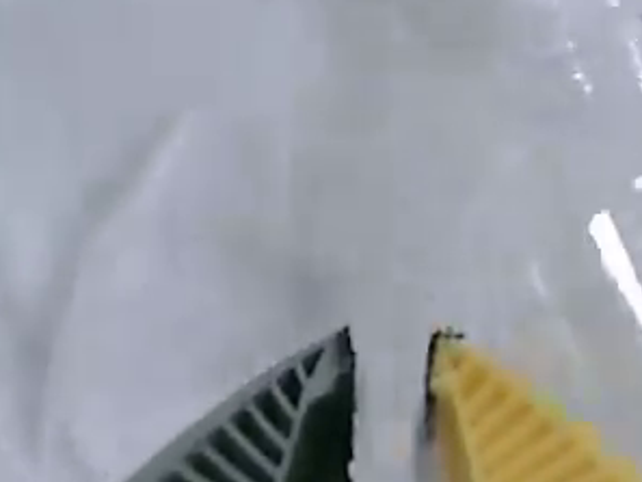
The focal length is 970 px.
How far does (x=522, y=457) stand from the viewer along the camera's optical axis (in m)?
0.105

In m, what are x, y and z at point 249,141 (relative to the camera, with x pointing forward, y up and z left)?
(0.128, 0.013, 0.009)

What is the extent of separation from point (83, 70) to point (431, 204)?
47 mm

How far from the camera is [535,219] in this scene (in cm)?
13.0

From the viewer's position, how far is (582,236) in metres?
0.131

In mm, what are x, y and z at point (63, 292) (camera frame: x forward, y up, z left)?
(134, -7, 34)

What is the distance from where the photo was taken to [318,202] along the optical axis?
13.0cm

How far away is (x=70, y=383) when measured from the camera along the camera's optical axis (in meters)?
0.138

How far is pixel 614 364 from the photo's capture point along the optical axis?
136 mm

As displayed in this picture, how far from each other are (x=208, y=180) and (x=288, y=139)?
0.039ft

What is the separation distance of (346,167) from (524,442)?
0.043 m

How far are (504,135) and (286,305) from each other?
0.038 m

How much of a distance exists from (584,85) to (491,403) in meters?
0.044

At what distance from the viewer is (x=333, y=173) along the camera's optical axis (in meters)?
0.129

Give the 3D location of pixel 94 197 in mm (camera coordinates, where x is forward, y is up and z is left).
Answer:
(131, 6, 29)

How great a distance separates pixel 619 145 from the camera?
12.7 centimetres

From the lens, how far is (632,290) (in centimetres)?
13.3
